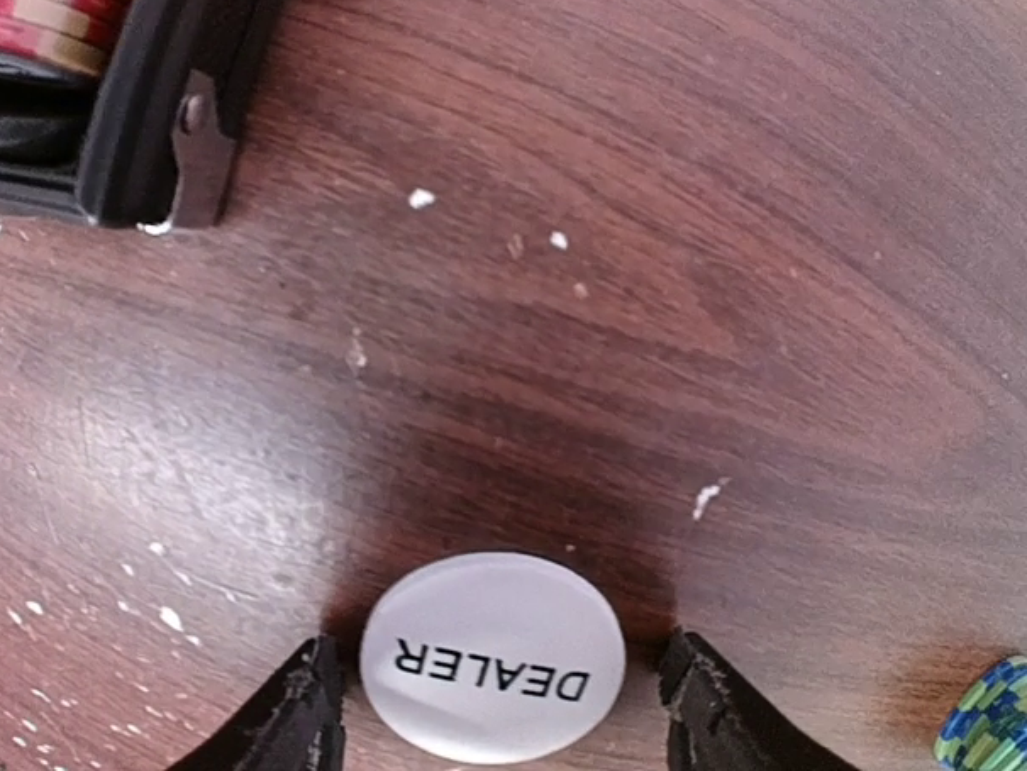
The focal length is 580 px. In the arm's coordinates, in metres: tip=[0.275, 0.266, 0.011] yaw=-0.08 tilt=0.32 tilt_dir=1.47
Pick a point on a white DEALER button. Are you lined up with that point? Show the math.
White DEALER button: at (492, 651)
Spot straight below the gripper: (502, 667)
Gap right in the picture ≈ -0.002 m
Gap up in the picture ≈ 0.008 m
Picture right, in the arm's axes = (cos(yaw), sin(yaw)) = (cos(-0.08), sin(-0.08)) = (0.997, -0.080)
Picture up, in the arm's axes = (-sin(yaw), cos(yaw)) = (0.080, 0.997)
Move = gap right · picture right + gap up · picture up = -0.002 · (0.997, -0.080) + 0.008 · (0.080, 0.997) = (-0.001, 0.008) m
Target = tip + move = (0.275, 0.266) + (-0.001, 0.008) = (0.274, 0.274) m
Distance to move = √((-0.001)² + 0.008²) = 0.008 m
Lined up (within 0.02 m)? 0.008 < 0.02, so yes
